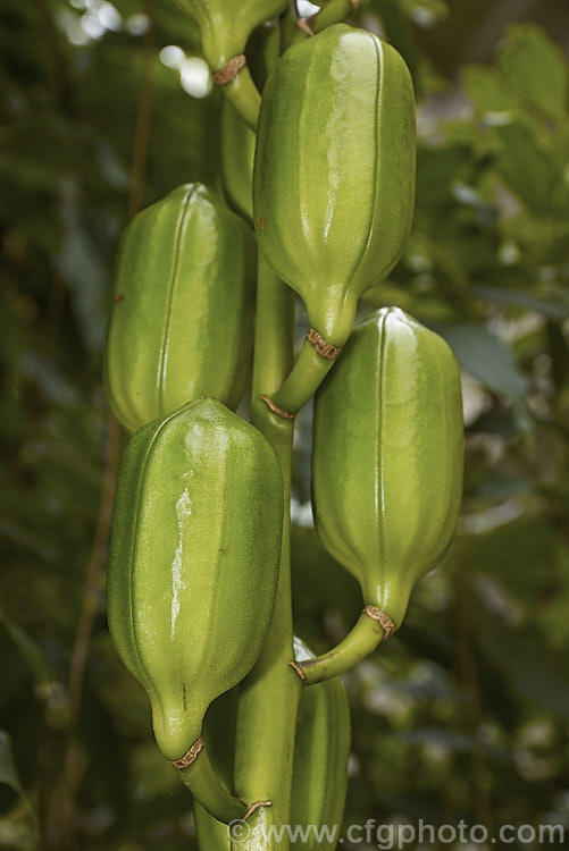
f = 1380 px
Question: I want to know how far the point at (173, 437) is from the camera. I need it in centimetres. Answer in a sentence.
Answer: The point at (173, 437) sits 24 cm from the camera.

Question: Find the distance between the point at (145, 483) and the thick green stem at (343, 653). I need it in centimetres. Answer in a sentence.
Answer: The vector from the point at (145, 483) to the thick green stem at (343, 653) has a length of 5 cm.

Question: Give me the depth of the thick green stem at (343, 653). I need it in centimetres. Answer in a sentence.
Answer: Relative to the camera, the thick green stem at (343, 653) sits at a depth of 26 cm.

